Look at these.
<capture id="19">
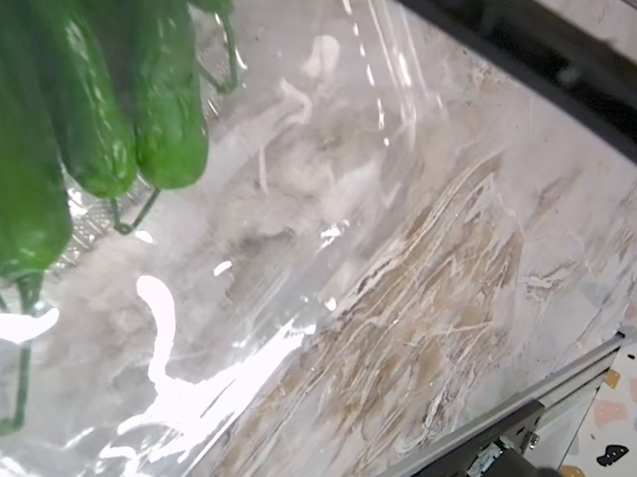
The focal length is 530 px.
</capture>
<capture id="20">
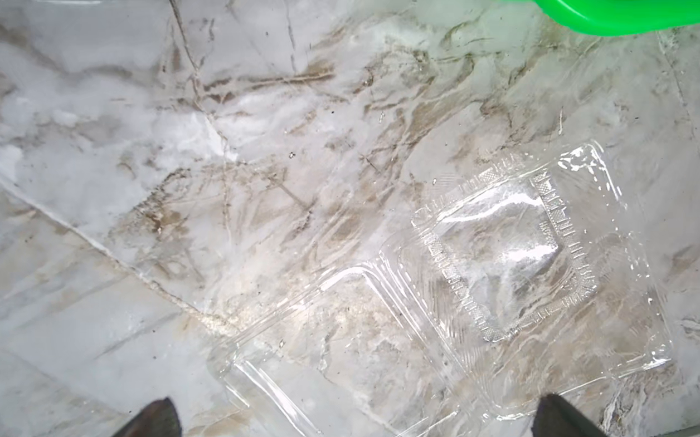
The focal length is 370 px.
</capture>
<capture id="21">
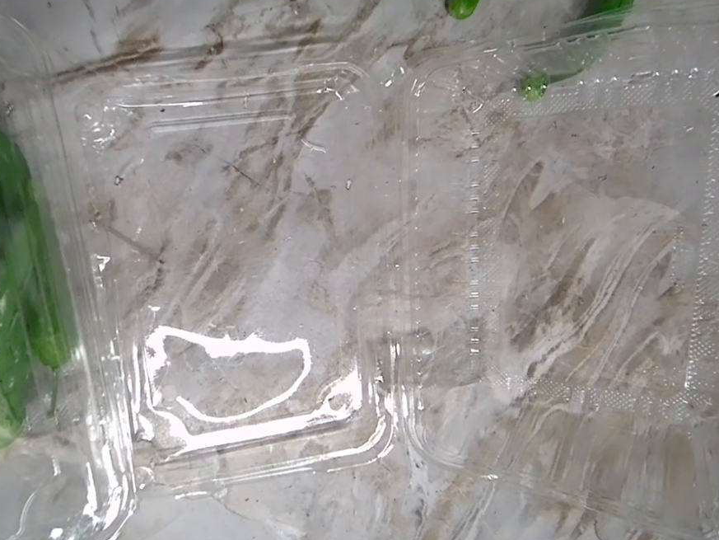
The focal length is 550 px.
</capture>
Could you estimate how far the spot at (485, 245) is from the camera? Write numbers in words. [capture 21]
Twenty-nine centimetres.
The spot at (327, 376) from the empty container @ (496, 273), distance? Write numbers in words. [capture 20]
Fifteen centimetres.
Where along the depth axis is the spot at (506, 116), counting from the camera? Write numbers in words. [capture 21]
Twenty-eight centimetres.
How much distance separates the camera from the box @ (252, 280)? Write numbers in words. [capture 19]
Twenty-two centimetres.
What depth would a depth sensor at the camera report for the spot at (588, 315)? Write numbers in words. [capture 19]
Fifty-six centimetres.
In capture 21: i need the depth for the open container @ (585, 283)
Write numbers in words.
Thirty-two centimetres.
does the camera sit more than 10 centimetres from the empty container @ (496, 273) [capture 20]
Yes.
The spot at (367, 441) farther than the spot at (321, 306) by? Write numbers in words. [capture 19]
Nine centimetres.
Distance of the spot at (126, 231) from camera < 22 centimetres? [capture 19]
Yes.
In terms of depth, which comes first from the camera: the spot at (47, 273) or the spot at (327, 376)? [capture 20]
The spot at (47, 273).
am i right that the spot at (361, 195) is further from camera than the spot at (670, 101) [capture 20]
No.
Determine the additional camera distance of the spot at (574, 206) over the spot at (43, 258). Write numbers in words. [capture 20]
Eight centimetres.
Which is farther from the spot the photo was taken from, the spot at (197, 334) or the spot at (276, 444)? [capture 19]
The spot at (276, 444).
